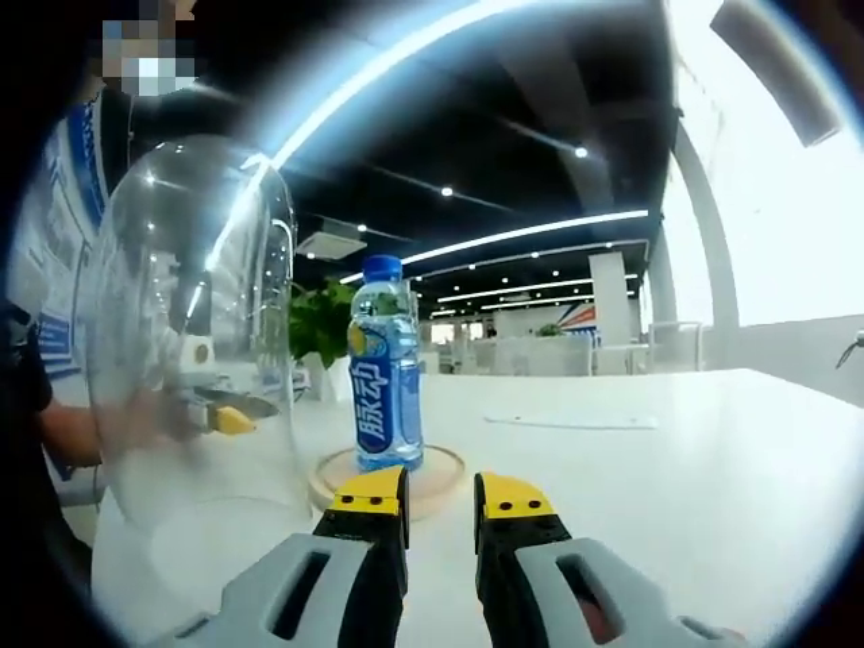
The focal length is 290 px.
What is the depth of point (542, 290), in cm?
489.0
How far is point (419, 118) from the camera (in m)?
2.05
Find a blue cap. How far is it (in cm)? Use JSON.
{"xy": [382, 266], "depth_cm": 26.1}
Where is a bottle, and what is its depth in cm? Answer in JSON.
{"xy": [382, 330], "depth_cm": 24.2}
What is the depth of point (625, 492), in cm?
18.3
